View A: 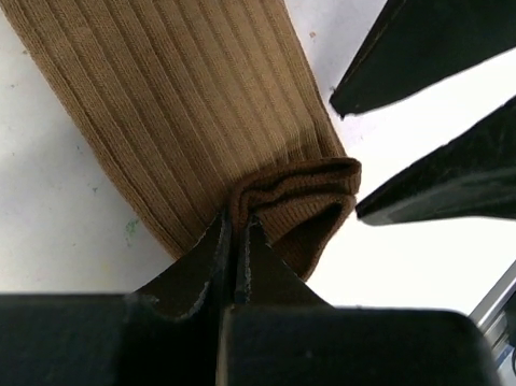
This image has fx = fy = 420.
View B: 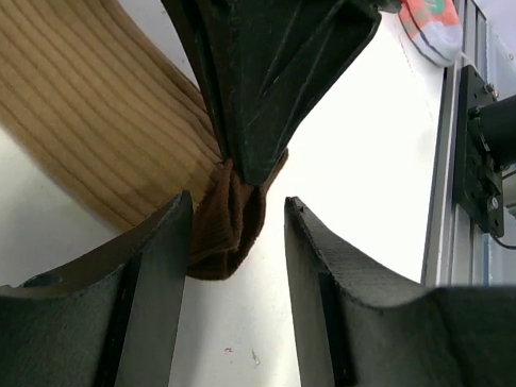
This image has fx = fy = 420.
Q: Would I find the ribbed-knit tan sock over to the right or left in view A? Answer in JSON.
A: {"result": "left"}
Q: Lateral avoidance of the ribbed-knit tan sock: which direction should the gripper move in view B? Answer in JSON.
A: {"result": "right"}
